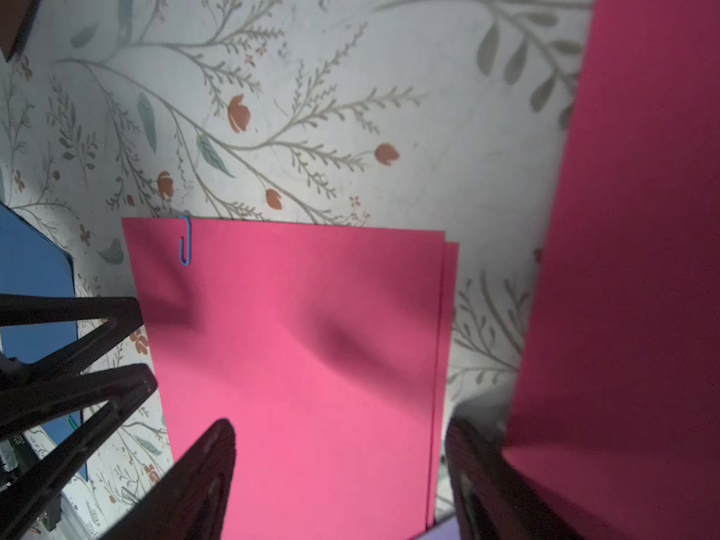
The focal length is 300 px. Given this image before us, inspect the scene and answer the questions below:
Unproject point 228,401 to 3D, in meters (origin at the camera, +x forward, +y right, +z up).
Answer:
(0.142, -0.063, -0.058)

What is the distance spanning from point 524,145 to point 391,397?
0.079 m

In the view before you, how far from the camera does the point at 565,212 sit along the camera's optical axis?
7.2cm

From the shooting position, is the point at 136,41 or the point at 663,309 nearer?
the point at 663,309

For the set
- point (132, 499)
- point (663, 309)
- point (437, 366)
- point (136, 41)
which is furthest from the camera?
point (132, 499)

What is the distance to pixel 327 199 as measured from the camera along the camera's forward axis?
0.098 m

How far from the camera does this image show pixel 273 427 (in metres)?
0.132

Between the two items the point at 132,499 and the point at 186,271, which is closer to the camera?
the point at 186,271

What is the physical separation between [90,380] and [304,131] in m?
0.122

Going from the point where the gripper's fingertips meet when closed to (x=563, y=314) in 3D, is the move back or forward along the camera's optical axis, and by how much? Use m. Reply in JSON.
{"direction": "back", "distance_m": 0.019}

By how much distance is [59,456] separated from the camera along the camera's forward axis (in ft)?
0.374

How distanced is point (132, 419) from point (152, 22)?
0.212m

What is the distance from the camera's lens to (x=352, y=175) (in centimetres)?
9.2

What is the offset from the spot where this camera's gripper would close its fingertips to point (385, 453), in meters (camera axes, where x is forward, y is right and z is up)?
(0.013, 0.013, -0.012)

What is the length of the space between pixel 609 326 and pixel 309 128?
0.094 metres

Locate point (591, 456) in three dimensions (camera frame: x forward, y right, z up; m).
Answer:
(0.081, 0.058, -0.044)

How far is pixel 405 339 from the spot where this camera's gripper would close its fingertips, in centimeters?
3.4

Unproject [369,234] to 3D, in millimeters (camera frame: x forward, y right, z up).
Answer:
(94, 2, 11)

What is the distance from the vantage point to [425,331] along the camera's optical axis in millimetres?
93

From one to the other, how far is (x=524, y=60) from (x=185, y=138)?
0.119 metres

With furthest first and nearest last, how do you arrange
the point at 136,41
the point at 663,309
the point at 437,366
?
the point at 136,41, the point at 437,366, the point at 663,309

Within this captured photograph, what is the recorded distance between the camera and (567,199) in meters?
0.071

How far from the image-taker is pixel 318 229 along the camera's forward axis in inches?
3.99

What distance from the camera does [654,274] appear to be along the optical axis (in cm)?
6.8

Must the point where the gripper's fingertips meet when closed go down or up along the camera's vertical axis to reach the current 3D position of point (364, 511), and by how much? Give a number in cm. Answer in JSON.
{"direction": "down", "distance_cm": 3.9}

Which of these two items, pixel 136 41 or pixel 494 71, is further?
pixel 136 41

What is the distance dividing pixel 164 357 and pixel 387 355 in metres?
0.130
